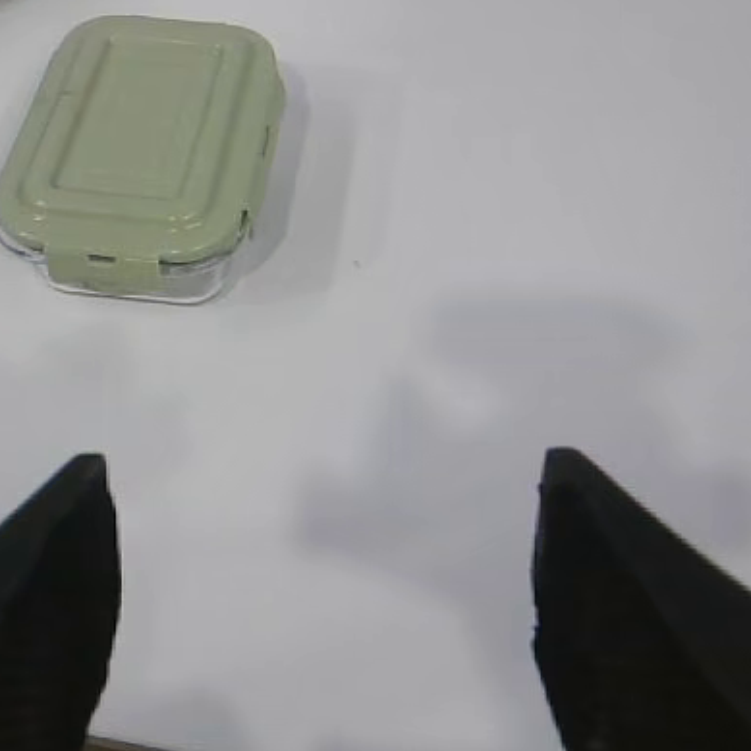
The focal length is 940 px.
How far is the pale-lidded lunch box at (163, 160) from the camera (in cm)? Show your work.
True size ≈ 10.6 cm
Endpoints: (21, 131), (265, 182)
Size in pixels = √((265 − 21)² + (182 − 131)²) = 249 px
Distance = focal length × true size ÷ size in pixels = 940 × 10.6 ÷ 249 = 40.0 cm
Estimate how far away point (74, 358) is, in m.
0.402
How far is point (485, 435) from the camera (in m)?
0.384
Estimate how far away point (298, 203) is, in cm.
45.5
